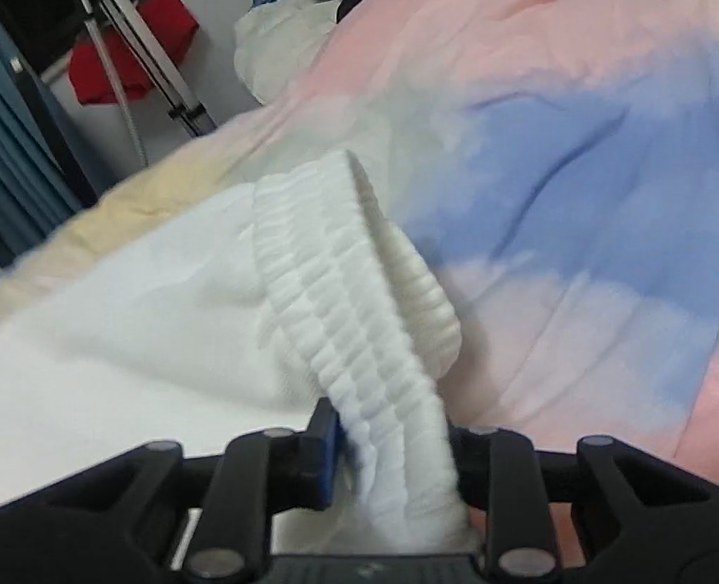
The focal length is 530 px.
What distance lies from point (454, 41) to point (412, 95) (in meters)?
0.052

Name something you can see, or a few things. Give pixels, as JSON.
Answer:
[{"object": "ribbed elastic waistband", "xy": [358, 305]}]

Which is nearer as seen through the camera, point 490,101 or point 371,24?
point 490,101

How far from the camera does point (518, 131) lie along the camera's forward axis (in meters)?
0.272

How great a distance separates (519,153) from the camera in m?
0.264

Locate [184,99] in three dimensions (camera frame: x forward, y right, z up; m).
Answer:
(1.292, -0.465, 0.505)

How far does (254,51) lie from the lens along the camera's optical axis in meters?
1.069

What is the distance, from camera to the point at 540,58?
11.70 inches

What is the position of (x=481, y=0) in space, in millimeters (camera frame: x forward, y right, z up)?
(360, 93, 225)

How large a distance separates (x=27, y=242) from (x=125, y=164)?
0.557 metres

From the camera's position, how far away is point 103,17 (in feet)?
3.869

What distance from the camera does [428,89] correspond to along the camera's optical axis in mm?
337

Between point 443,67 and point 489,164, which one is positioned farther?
point 443,67

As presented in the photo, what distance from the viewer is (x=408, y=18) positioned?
392 millimetres

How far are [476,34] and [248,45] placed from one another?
915 millimetres

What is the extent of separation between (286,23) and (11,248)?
4.889 ft

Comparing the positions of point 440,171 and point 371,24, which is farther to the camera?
point 371,24

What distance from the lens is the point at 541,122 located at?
268mm
